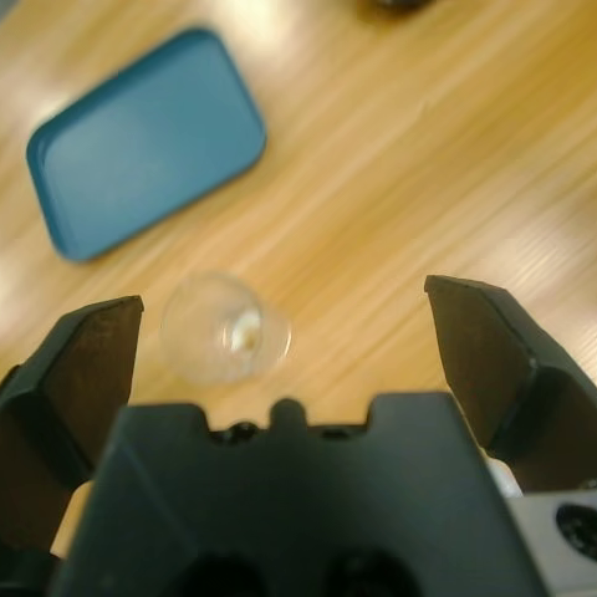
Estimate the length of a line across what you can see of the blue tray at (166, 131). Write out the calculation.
Actual span ~ 24.2 cm
Edge pixels: (40, 205), (243, 83)
Apparent span = sqrt((243 - 40)**2 + (205 - 83)**2) = 237 px
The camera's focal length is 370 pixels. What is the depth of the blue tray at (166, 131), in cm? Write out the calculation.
Depth = focal length * actual span / apparent span = 370 * 24.2 / 237 = 37.8 cm
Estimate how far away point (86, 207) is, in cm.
37.6
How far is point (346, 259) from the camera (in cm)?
30.1
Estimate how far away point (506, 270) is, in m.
0.269
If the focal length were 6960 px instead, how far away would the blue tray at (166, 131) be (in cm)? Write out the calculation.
Depth = focal length * actual span / apparent span = 6960 * 24.2 / 237 = 710.7 cm
